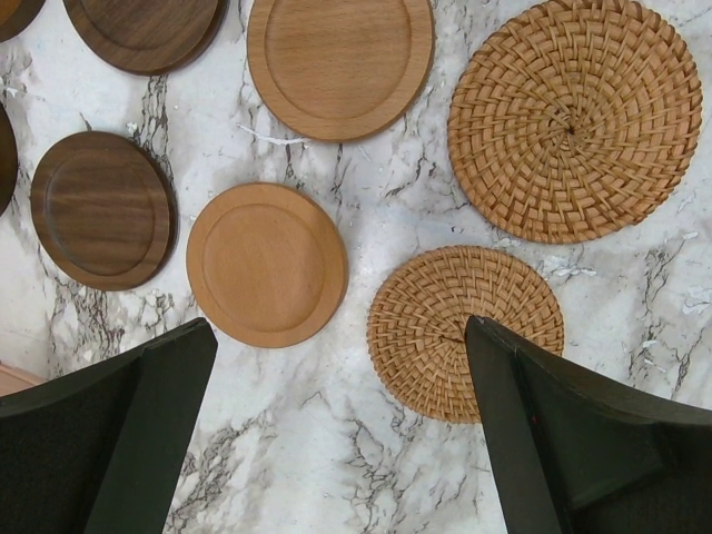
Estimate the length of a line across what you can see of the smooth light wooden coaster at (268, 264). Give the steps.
Real size ~ 8.8 cm
Opposite edges: (207, 206), (325, 324)
Size in pixels = sqrt((325 - 207)**2 + (324 - 206)**2) = 167 px
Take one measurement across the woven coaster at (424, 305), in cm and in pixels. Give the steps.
Real size ~ 9.7 cm
Opposite edges: (386, 387), (530, 269)
Size in pixels = sqrt((530 - 386)**2 + (387 - 269)**2) = 186 px
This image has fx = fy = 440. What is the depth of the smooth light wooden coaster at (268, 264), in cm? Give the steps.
Distance from the camera = focal length * real size / size in pixels = 440 * 8.8 / 167 = 23.2 cm
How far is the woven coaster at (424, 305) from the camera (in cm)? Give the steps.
Distance from the camera = focal length * real size / size in pixels = 440 * 9.7 / 186 = 22.9 cm
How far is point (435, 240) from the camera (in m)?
0.221
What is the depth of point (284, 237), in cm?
22.8
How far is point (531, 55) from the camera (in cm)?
19.1
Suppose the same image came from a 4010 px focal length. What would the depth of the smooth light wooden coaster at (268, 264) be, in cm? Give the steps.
Distance from the camera = focal length * real size / size in pixels = 4010 * 8.8 / 167 = 211.3 cm
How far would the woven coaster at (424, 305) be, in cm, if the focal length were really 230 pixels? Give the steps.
Distance from the camera = focal length * real size / size in pixels = 230 * 9.7 / 186 = 12.0 cm
